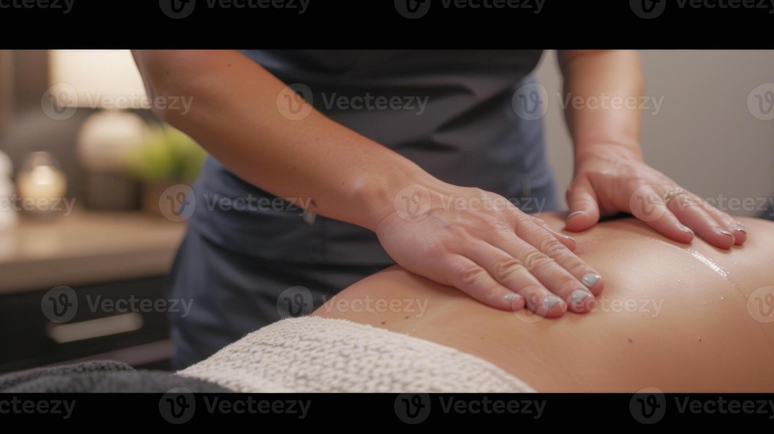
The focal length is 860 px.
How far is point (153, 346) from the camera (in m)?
1.876
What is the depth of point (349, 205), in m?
0.916
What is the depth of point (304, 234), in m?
1.113
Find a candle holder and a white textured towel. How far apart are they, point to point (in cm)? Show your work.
Candle holder: pixel (41, 184), depth ≈ 197.1 cm
White textured towel: pixel (347, 362), depth ≈ 71.4 cm
Gap across the image ≈ 78.3 cm
Depth gap = 197.1 - 71.4 = 125.7 cm
Distance = sqrt(gap across the image^2 + depth gap^2) = sqrt(78.3^2 + 125.7^2) = 148.1 cm
